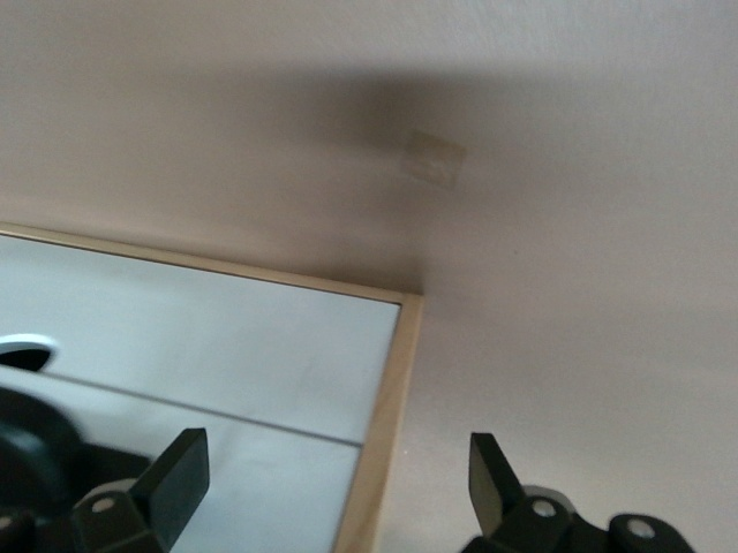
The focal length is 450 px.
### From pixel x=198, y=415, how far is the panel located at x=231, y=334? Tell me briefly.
My estimate is 4.8 centimetres.

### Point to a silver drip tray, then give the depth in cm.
No silver drip tray in view, so I can't say.

